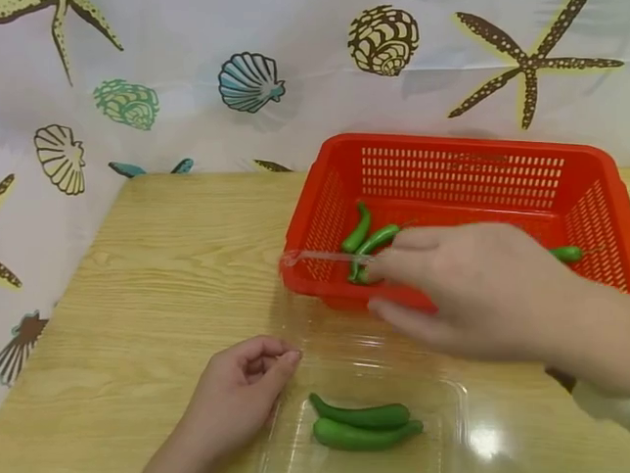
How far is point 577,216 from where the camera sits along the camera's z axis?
1.868ft

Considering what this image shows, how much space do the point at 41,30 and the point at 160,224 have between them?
29.9cm

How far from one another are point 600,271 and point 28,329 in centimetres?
62.8

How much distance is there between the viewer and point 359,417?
0.485 metres

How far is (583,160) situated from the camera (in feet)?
1.832

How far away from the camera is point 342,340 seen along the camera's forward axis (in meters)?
0.545

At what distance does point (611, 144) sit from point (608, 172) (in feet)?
0.402

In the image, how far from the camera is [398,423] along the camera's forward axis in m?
0.479

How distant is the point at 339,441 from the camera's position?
0.478 meters

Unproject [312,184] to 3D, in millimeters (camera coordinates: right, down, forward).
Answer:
(-3, -68, 573)

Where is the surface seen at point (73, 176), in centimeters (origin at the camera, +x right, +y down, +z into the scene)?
(-31.1, -8.6, 64.1)

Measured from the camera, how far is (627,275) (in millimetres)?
452

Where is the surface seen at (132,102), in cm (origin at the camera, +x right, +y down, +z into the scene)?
(-24.5, -19.9, 65.4)

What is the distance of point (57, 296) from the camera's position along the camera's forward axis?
24.97 inches

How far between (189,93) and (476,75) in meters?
0.363

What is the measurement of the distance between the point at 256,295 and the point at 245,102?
0.273 metres

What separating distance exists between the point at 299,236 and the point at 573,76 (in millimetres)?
390

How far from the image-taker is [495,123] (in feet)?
2.066
